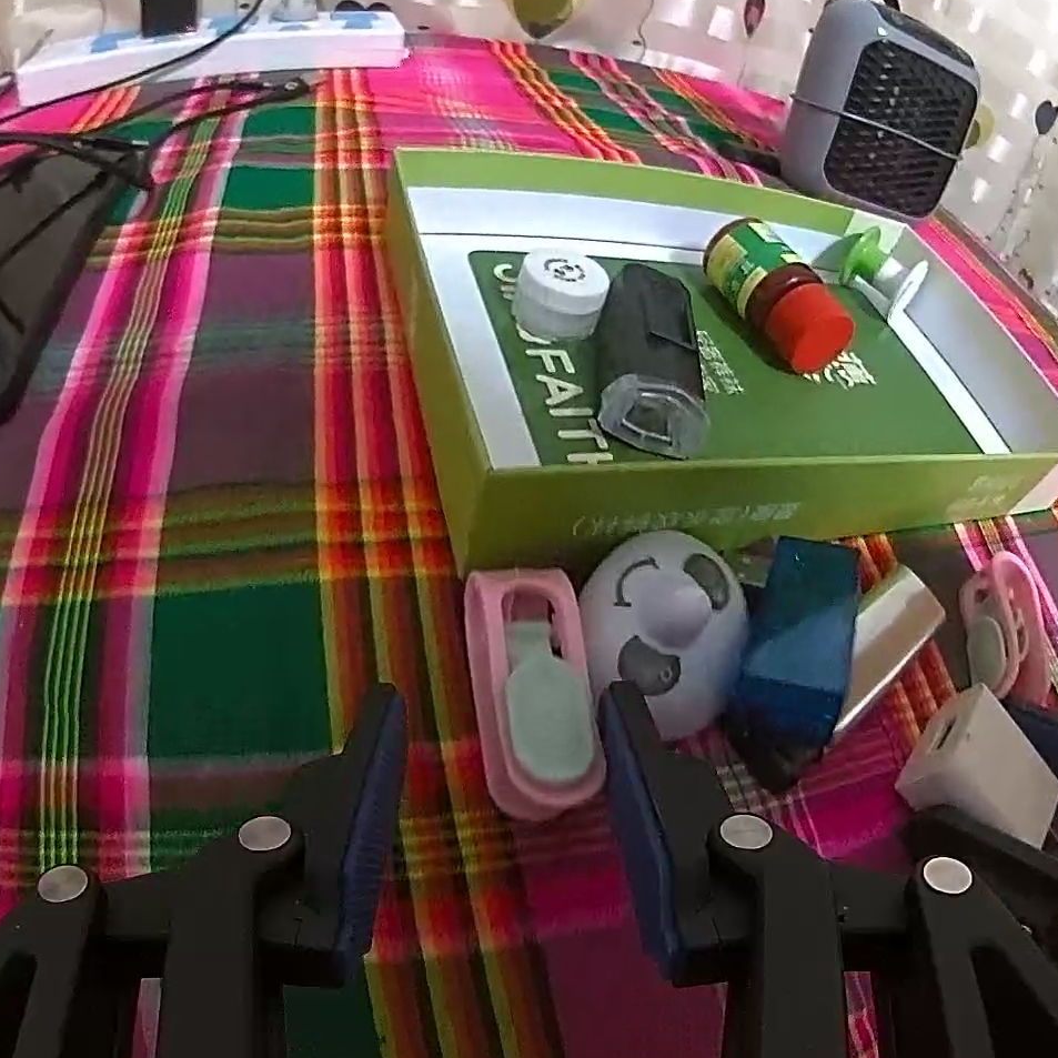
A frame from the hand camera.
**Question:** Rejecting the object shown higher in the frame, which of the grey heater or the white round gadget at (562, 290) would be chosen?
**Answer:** the white round gadget

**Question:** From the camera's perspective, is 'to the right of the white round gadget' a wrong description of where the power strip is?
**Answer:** yes

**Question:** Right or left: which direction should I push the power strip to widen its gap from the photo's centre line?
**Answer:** left

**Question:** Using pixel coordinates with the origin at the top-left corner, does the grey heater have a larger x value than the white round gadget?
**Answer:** yes

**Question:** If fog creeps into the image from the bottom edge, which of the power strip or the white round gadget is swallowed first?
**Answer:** the white round gadget

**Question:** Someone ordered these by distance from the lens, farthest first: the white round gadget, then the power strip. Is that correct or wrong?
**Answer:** wrong

